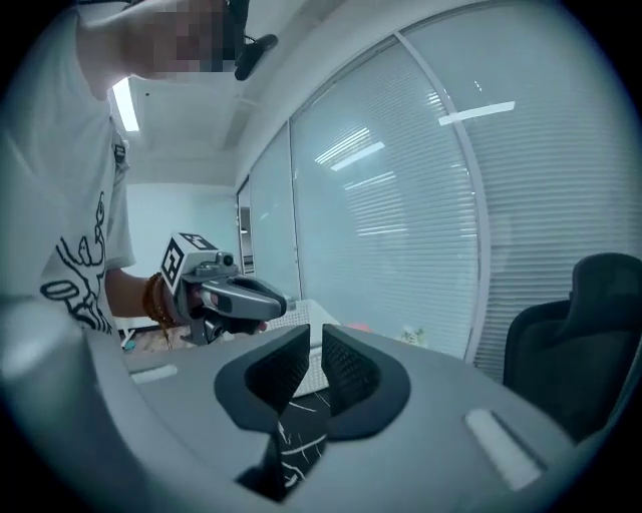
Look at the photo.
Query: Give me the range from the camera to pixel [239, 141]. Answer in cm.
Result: 244.7
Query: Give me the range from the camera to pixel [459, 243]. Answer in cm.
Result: 42.6
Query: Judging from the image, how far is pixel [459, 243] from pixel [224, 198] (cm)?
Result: 329.7
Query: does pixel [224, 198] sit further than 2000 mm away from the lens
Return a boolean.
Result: True
